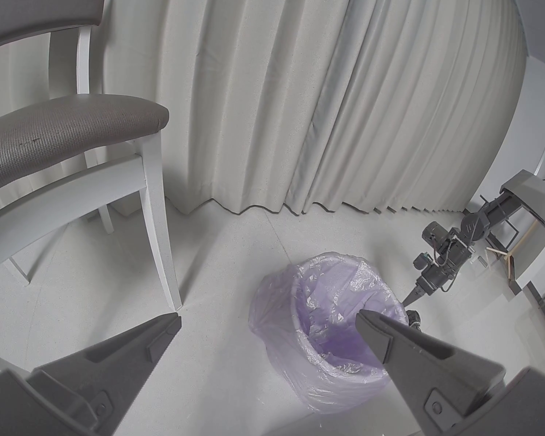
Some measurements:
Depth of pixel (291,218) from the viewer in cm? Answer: 85.3 cm
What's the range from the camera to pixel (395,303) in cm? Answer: 30.6 cm
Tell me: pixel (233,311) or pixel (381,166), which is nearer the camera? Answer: pixel (233,311)
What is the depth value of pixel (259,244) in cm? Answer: 66.9 cm
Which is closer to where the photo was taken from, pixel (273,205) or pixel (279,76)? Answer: pixel (279,76)
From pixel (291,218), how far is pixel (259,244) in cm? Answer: 24.6 cm
